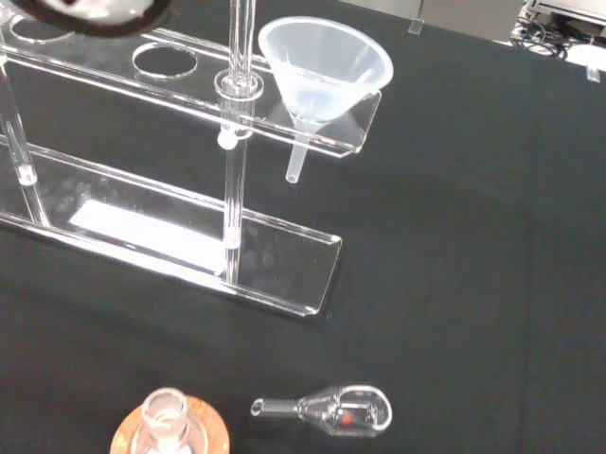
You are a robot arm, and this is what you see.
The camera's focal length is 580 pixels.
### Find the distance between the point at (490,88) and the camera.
80.5 cm

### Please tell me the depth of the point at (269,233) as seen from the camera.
57.3 cm

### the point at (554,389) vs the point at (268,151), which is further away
the point at (268,151)

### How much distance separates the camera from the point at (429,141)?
70.8 cm

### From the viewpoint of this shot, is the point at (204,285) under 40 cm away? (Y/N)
N

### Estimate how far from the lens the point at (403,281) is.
55.6 cm

